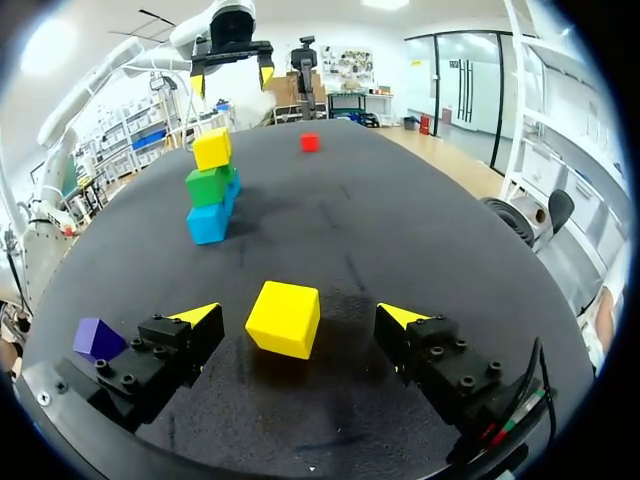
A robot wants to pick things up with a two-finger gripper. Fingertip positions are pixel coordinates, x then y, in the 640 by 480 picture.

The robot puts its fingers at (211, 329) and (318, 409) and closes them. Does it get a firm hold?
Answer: No

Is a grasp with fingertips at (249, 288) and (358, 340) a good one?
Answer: Yes

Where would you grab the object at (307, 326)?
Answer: [[247, 317], [335, 335]]

